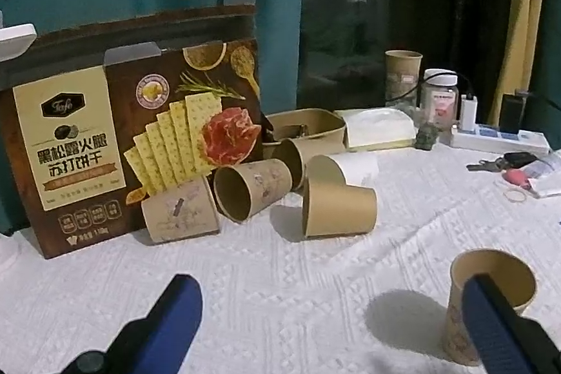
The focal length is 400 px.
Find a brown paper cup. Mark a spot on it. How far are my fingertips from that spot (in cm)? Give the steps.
Where the fingertips would meet: pixel (328, 276), depth ≈ 13.1 cm
Brown paper cup: pixel (243, 188), depth ≈ 49.3 cm
Ahead = object depth - fingertip depth = 49.3 - 13.1 = 36.2 cm
Right of the fingertips ≈ -10.8 cm
Down from the fingertips ≈ -1.5 cm
Straight-line distance = √(ahead² + right² + down²) = √(36.2² + (-10.8)² + (-1.5)²) = 37.8 cm
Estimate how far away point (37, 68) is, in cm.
31.7
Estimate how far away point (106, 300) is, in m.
0.35
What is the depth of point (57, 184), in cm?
37.2
